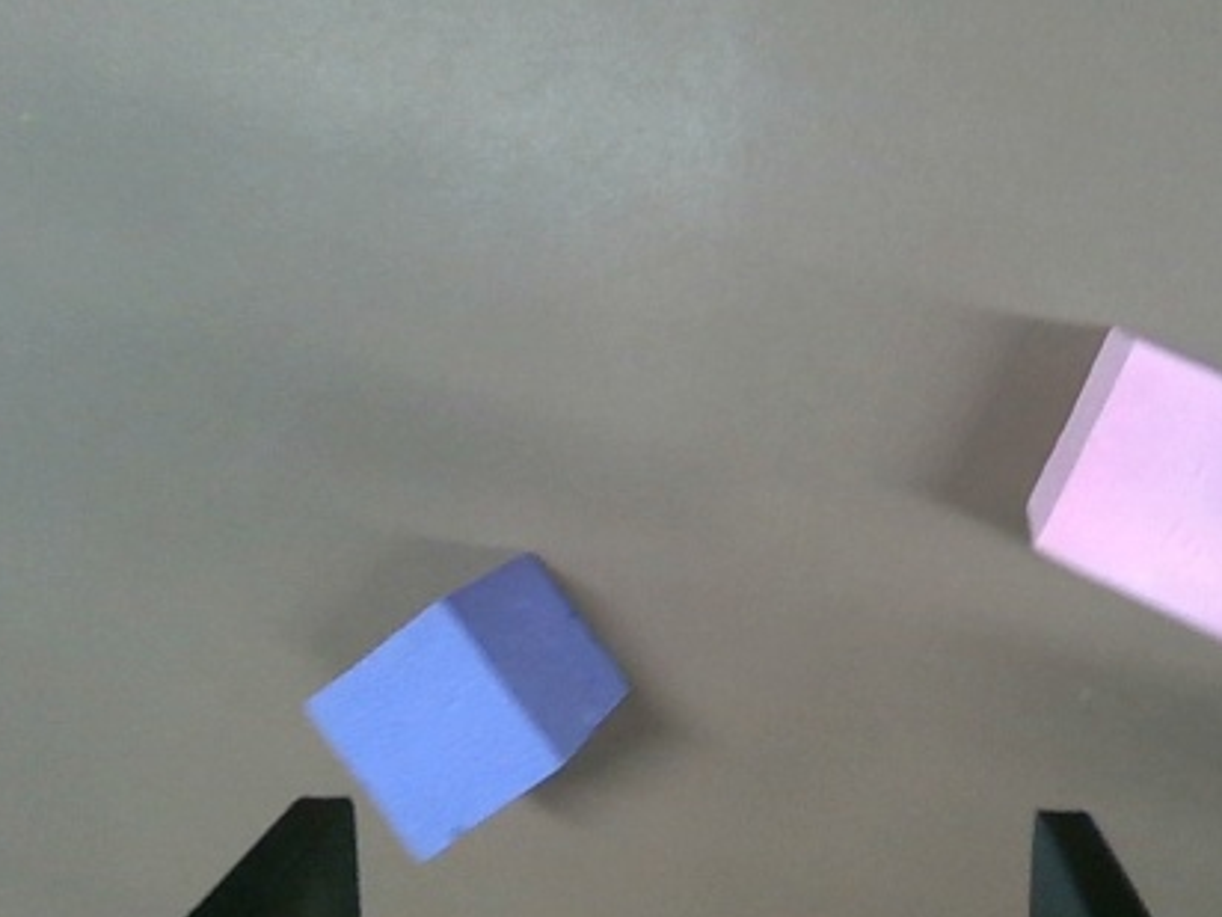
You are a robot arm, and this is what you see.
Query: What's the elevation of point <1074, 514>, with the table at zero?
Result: ~2.3in.
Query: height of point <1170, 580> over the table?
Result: ~2.3in.
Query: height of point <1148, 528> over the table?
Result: ~2.3in.
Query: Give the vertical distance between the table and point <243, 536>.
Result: ~0.0in.
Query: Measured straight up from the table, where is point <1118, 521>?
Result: ~2.3in.
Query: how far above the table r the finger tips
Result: ~8.1in.
